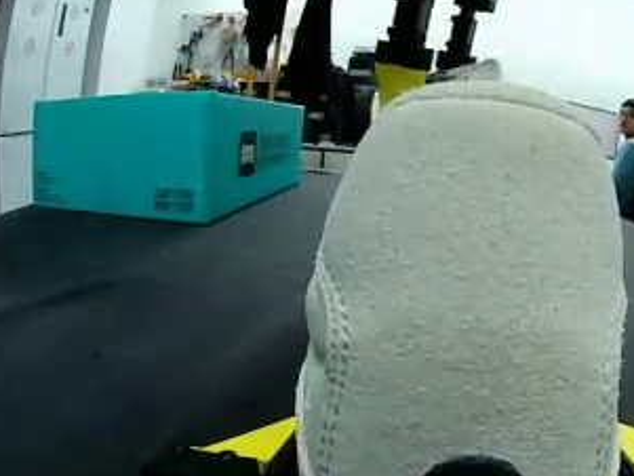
### In terms of distance from the camera, by what margin does the spot at (222, 159) exceed the shoe at (460, 266)?
0.422m.

### The spot at (205, 409) and the spot at (578, 15): how much farther off is the second one?
2.369m.

### Between the spot at (230, 388) and the spot at (407, 350), what's closest to the camera?
The spot at (407, 350).

### the depth at the spot at (580, 49)?
2.597m.

### If I'm looking through this camera, how far away is the spot at (586, 239)?
0.065m.

